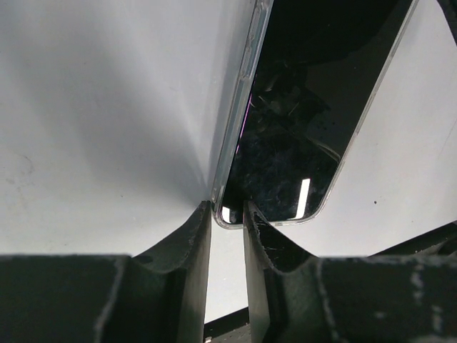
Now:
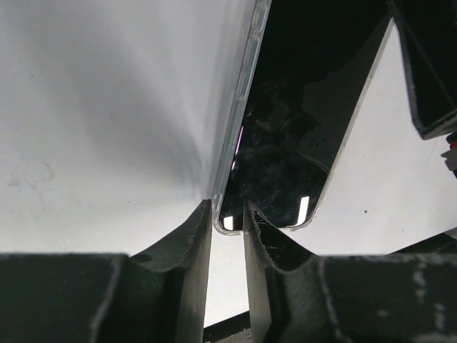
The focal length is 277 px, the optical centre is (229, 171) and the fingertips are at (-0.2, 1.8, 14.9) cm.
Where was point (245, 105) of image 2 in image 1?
[250, 86]
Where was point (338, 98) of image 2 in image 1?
[354, 79]
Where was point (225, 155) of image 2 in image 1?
[227, 144]
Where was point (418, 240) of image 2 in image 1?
[426, 231]
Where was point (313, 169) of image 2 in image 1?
[323, 158]
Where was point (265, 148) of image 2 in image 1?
[272, 134]
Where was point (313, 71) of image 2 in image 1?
[327, 47]
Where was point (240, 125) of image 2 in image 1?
[245, 108]
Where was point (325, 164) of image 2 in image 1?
[336, 151]
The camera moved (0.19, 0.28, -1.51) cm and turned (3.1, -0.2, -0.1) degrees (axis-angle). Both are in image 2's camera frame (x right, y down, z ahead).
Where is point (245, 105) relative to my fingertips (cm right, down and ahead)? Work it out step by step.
In image 1: (250, 86)
Lens distortion: small
With the camera's turn undone = (250, 86) rotated by (-3.1, 0.2, 0.1) degrees = (251, 102)
Disparity in x = 251 - 245 = 6 px, too small to triangulate
Depth by eye ≈ 14.4 cm
Right of the camera = (x - centre x) * depth / focal length = (245 - 229) * 14.4 / 277 = 0.8 cm
Down from the camera = (y - centre y) * depth / focal length = (105 - 171) * 14.4 / 277 = -3.4 cm
From the fingertips = (right, down, depth) - fingertips = (0.8, -3.4, 14.4) - (-0.2, 1.8, 14.9) = (1.0, -5.2, -0.5) cm
Would closing now pinch that exact spot? no
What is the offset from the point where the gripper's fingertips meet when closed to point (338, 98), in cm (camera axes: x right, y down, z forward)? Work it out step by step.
In image 1: (354, 79)
Lens distortion: small
With the camera's turn undone = (354, 79) rotated by (-3.1, 0.2, 0.1) degrees = (353, 95)
Disparity in x = 353 - 338 = 15 px
Pixels from centre = 353 - 229 = 124 px
Depth = (focal length * move right - pixels from centre * move ahead) / disparity = (277 * 0.19 - 124 * (-1.51)) / 15 = (52.63 - (-187.24)) / 15 = 239.87 / 15 = 16.0 cm
Right of the camera = (x - centre x) * depth / focal length = (338 - 229) * 16.0 / 277 = 6.3 cm
Down from the camera = (y - centre y) * depth / focal length = (98 - 171) * 16.0 / 277 = -4.2 cm
From the fingertips = (right, down, depth) - fingertips = (6.3, -4.2, 16.0) - (-0.2, 1.8, 14.9) = (6.5, -6.0, 1.1) cm
Would closing now pinch that exact spot? no
